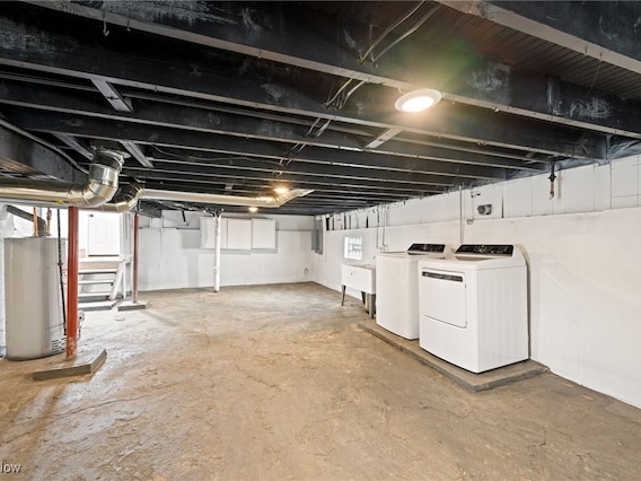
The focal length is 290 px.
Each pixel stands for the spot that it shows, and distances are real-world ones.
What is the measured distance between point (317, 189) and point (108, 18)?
3.10 meters

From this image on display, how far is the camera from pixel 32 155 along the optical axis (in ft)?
6.63

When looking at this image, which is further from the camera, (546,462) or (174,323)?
(174,323)

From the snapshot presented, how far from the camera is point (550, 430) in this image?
1.98 meters

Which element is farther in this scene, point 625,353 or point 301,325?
point 301,325

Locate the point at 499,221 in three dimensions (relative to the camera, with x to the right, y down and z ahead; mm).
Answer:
(2042, -212, 3316)

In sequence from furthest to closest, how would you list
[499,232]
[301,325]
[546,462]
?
[301,325] > [499,232] > [546,462]

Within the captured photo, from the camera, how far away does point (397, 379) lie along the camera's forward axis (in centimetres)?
267

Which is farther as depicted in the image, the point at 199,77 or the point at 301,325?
the point at 301,325

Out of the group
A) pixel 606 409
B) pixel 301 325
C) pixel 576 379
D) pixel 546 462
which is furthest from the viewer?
pixel 301 325

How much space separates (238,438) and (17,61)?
2.20m

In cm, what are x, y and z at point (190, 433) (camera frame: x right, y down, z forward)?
(-88, 130, 195)

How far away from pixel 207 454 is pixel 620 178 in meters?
3.73

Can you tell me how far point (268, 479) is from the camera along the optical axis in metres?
1.58

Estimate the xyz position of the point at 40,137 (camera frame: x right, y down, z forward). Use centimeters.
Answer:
(-198, -73, 203)

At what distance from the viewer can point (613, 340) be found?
7.82 feet

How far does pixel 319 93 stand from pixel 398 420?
221cm

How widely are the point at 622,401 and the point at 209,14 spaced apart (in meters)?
3.71

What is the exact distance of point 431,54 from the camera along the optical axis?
127 centimetres

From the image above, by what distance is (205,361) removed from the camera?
3.05 metres

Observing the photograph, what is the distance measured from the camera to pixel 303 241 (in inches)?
335

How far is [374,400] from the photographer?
234 cm

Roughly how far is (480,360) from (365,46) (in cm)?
269
